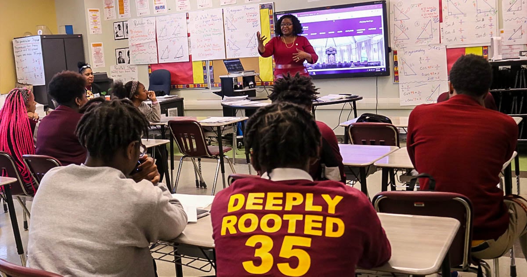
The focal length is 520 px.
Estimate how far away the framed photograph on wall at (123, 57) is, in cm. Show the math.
Edges: (122, 48), (122, 63)
Physical size ≈ 27.1 cm
Apparent size = 63 - 48 = 15 px
Depth = focal length · physical size / apparent size = 520 · 27.1 / 15 = 939.5 cm
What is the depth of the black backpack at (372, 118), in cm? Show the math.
Edges: (356, 120), (391, 121)
Physical size ≈ 26.8 cm
Apparent size = √((391 - 356)² + (121 - 120)²) = 35 px
Depth = focal length · physical size / apparent size = 520 · 26.8 / 35 = 398.2 cm
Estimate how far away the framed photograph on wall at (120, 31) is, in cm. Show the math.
Edges: (120, 21), (120, 40)
Physical size ≈ 31.8 cm
Apparent size = 40 - 21 = 19 px
Depth = focal length · physical size / apparent size = 520 · 31.8 / 19 = 870.3 cm
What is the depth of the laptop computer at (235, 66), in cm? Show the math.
Edges: (223, 60), (245, 70)
Physical size ≈ 32.9 cm
Apparent size = √((245 - 223)² + (70 - 60)²) = 24 px
Depth = focal length · physical size / apparent size = 520 · 32.9 / 24 = 712.8 cm
